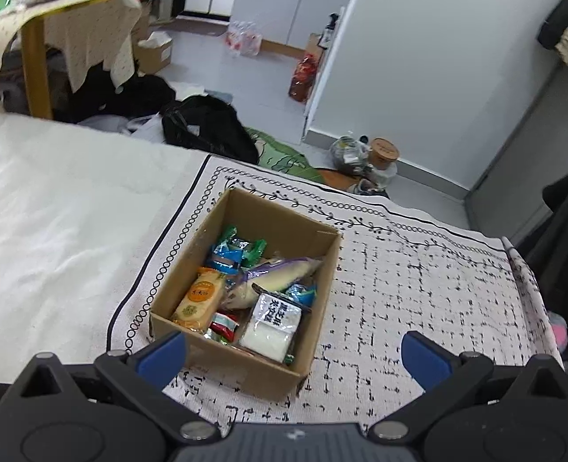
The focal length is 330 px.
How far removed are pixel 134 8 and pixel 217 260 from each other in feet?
2.421

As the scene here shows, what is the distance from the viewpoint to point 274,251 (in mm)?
434

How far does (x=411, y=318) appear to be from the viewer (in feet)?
1.423

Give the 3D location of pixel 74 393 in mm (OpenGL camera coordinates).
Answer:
(-52, -39, -62)

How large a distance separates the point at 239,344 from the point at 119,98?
1287 millimetres

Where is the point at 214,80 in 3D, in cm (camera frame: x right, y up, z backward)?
(-40.5, 87.3, -174.0)

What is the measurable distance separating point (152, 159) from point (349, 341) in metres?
0.428

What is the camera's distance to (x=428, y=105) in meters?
1.262

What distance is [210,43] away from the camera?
7.079 ft

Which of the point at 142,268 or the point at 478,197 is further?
the point at 478,197

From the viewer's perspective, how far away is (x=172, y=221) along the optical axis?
18.28 inches

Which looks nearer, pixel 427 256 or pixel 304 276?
pixel 304 276

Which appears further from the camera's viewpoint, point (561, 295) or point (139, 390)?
point (561, 295)

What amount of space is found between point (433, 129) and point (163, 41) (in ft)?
4.988

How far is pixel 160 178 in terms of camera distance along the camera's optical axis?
1.671ft

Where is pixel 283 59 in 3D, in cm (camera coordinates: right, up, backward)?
(-1.3, 123.8, -215.3)

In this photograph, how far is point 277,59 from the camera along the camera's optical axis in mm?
2135

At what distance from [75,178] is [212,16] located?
276.5cm

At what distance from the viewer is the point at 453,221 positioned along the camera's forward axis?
4.626ft

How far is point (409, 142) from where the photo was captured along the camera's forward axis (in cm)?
140.9

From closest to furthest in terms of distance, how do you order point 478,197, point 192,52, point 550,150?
point 550,150 → point 478,197 → point 192,52

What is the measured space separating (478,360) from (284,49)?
2545 mm

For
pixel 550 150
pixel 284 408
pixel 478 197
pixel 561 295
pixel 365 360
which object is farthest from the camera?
pixel 478 197
